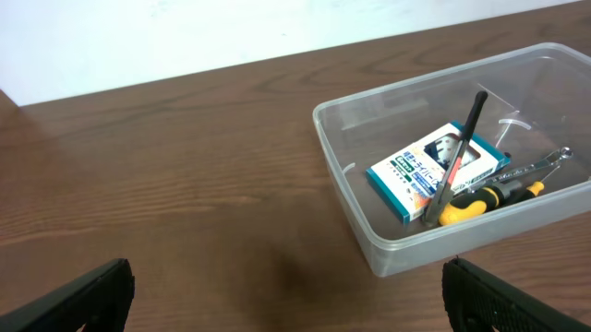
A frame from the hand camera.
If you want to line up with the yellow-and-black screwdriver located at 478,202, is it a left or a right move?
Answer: right
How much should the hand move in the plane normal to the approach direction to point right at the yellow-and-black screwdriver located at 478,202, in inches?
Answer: right by 7.4, then down by 3.9
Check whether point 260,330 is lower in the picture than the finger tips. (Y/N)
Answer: Y
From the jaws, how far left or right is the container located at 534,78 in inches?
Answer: right by 11.9
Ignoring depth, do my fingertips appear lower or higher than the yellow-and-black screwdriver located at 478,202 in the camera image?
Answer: lower
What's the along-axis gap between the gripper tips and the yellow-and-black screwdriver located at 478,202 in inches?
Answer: 7.5
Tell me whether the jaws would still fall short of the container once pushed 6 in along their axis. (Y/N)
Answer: Y
